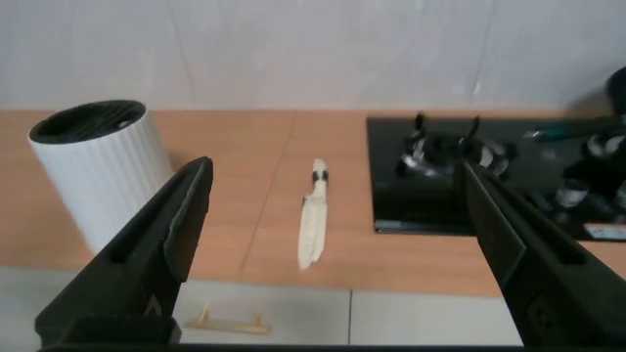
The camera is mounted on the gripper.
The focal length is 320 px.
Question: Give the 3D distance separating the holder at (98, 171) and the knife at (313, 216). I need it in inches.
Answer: 12.0 inches

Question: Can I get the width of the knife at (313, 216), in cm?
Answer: 4.2 centimeters

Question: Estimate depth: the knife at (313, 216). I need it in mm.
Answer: 519 millimeters

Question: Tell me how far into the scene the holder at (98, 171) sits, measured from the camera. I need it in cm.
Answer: 39.6 centimeters

